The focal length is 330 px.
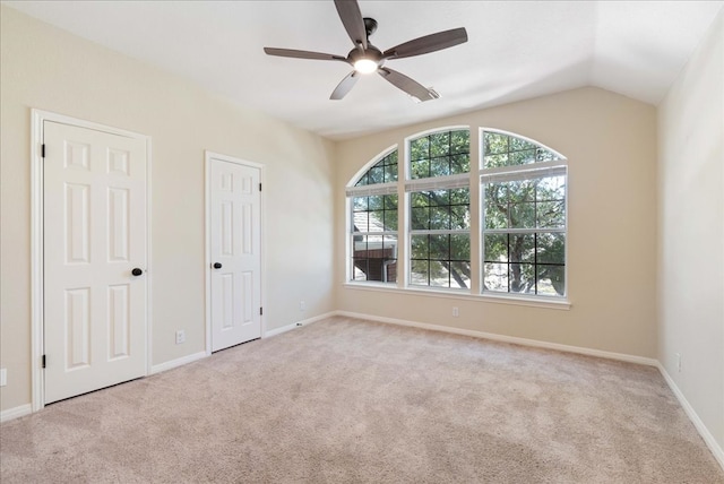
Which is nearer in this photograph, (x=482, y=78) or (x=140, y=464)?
(x=140, y=464)

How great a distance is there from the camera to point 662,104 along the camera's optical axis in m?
2.91

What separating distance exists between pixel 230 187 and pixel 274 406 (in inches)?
93.4

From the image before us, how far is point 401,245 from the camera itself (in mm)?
4613

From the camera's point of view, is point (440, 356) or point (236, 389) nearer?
point (236, 389)

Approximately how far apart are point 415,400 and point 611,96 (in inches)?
135

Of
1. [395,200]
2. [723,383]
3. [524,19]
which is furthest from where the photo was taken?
[395,200]

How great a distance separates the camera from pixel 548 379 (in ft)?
9.11

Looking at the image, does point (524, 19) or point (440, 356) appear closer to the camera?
point (524, 19)

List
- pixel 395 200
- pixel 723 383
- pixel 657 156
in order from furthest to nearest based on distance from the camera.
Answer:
1. pixel 395 200
2. pixel 657 156
3. pixel 723 383

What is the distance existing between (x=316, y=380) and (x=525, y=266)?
8.76ft

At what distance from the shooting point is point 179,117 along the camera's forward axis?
10.5 feet

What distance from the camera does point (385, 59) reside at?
217cm

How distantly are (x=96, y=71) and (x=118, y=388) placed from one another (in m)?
2.56

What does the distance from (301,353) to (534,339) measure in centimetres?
256

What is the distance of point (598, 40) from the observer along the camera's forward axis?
2.46 meters

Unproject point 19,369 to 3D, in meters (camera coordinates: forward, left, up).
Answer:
(2.26, 2.36, -0.88)

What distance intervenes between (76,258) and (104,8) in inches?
70.7

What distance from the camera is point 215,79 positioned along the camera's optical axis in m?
3.20

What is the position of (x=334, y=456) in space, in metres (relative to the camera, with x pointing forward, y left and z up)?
(1.82, 0.15, -1.19)

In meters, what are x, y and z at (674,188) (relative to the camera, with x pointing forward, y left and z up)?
(2.57, -2.45, 0.42)

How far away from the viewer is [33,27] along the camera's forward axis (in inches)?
90.8

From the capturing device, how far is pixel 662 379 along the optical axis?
2.76 m
